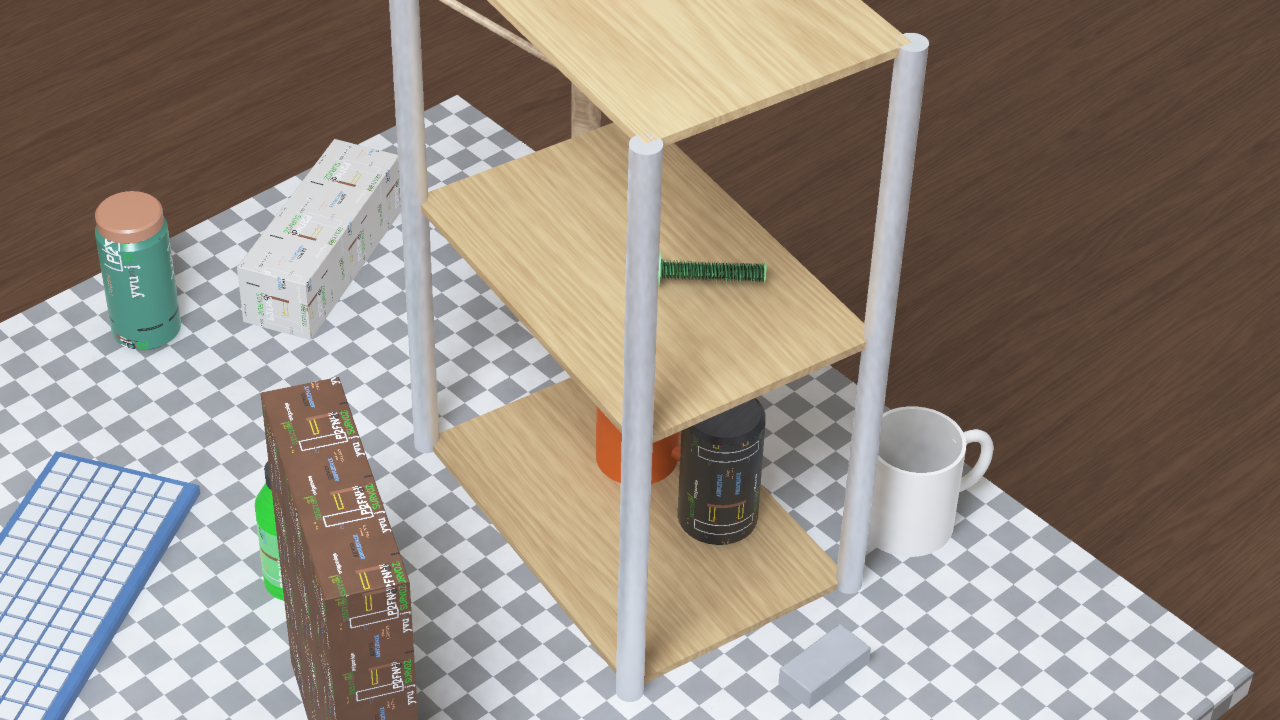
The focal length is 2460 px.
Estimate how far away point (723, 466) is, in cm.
193.3
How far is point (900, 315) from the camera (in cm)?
316.6
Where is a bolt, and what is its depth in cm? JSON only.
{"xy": [712, 270], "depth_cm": 182.2}
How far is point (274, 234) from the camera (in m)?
2.184
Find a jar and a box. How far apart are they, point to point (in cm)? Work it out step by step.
Jar: at (137, 270), depth ≈ 209.7 cm
Box: at (320, 239), depth ≈ 218.0 cm
Difference in the image plane ≈ 14.8 cm
Depth difference = 218.0 - 209.7 = 8.3 cm
Straight-line distance = √(difference in the image plane² + depth difference²) = √(14.8² + 8.3²) = 17.0 cm
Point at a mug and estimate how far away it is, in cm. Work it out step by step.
Position in the image: (921, 499)
Edge pixels: (922, 555), (940, 412)
Apparent size = √((940 - 922)² + (555 - 412)²) = 144 px
True size ≈ 11.7 cm
Distance = focal length · true size / apparent size = 2460 · 11.7 / 144 = 199.9 cm
